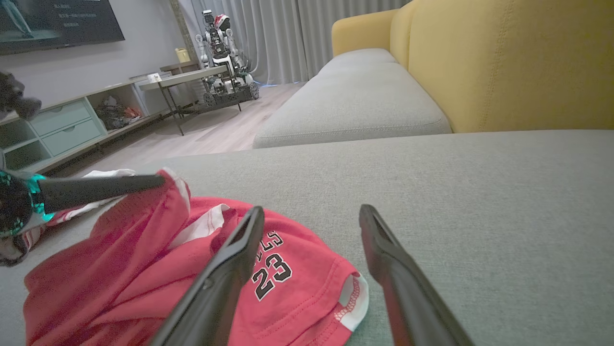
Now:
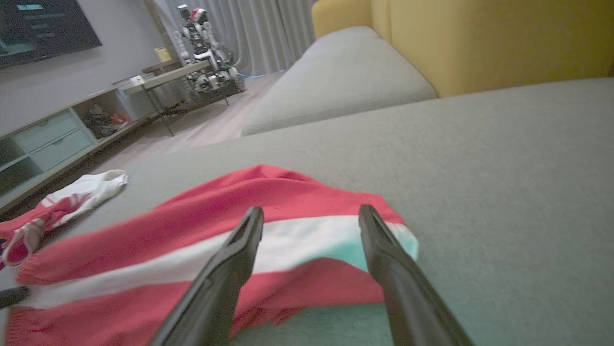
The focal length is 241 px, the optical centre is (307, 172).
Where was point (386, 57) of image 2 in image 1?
[403, 84]
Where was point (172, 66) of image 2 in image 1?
[190, 67]
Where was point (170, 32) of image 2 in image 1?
[192, 34]
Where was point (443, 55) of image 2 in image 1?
[462, 90]
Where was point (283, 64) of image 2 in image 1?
[298, 77]
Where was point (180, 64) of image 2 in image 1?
[198, 66]
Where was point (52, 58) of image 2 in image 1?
[74, 47]
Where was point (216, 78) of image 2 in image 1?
[231, 83]
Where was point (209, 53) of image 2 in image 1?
[228, 58]
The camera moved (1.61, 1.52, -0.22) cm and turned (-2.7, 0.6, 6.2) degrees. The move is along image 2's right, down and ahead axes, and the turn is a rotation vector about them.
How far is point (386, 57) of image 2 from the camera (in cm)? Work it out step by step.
Match in image 1: (403, 84)
Lens distortion: small
Without the rotation = (403, 84) rotated by (2.7, -0.6, -6.2) degrees = (391, 61)
Disparity in x = 391 - 386 = 5 px, too small to triangulate
Depth by eye: about 82.9 cm
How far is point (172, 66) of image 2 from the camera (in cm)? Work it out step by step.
Match in image 1: (190, 67)
Lens distortion: small
Without the rotation = (190, 67) rotated by (2.7, -0.6, -6.2) degrees = (173, 66)
Disparity in x = 173 - 172 = 1 px, too small to triangulate
Depth by eye: about 263.4 cm
